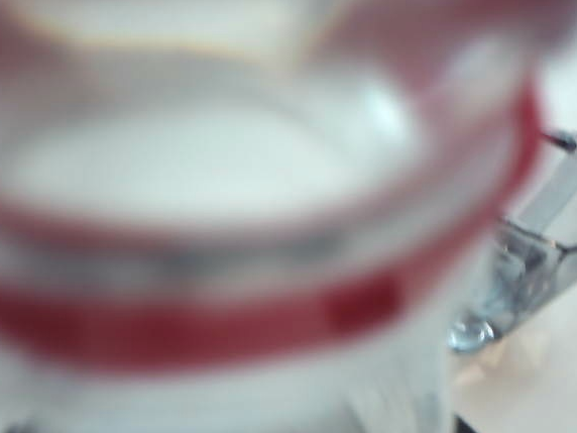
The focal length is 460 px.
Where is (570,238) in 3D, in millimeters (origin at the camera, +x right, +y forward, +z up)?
(132, 216, -10)

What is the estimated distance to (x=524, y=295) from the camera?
19.8 cm

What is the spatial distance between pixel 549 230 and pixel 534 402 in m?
0.087

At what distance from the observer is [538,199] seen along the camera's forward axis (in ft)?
0.768

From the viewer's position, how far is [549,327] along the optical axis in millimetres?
263

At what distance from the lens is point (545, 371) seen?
0.244 metres

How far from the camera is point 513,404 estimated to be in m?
0.230

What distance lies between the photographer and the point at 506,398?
232mm

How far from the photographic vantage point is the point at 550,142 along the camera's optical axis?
221mm

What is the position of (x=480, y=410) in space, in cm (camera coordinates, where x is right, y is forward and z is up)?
(9.5, 22.6, -9.6)

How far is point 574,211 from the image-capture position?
218 millimetres

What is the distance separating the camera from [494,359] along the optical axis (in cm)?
24.5

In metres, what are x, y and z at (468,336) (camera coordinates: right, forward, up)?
(0.095, 0.243, -0.064)
